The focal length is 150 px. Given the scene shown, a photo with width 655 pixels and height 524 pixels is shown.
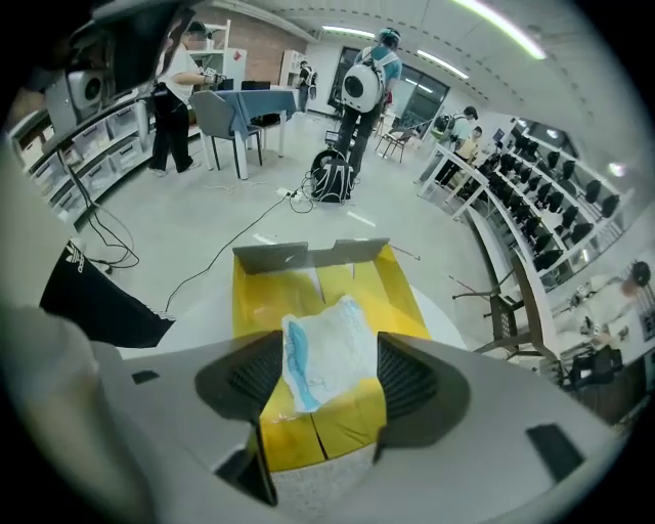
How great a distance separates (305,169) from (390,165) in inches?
68.87

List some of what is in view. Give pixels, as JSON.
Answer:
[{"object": "yellow box", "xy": [400, 287]}]

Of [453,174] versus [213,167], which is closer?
[213,167]

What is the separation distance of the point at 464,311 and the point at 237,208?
2.148m

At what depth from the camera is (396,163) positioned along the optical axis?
8.544 feet

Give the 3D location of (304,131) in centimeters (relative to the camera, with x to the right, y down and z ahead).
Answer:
(-44.7, -243.4, 244.7)

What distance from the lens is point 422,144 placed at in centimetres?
380.2

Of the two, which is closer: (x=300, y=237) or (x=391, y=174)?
(x=300, y=237)

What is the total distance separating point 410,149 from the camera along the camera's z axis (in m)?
3.738

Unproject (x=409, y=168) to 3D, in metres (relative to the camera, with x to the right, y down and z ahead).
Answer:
(1.678, -1.842, 2.670)

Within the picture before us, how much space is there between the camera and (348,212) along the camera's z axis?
4.499 ft

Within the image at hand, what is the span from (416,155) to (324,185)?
13.455 feet

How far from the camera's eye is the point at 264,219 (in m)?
1.097

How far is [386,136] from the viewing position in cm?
245.5

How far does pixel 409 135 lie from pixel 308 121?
2411 mm

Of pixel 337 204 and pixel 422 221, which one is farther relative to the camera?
pixel 422 221

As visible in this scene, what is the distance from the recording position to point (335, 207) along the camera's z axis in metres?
1.363

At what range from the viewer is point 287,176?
145.2 centimetres
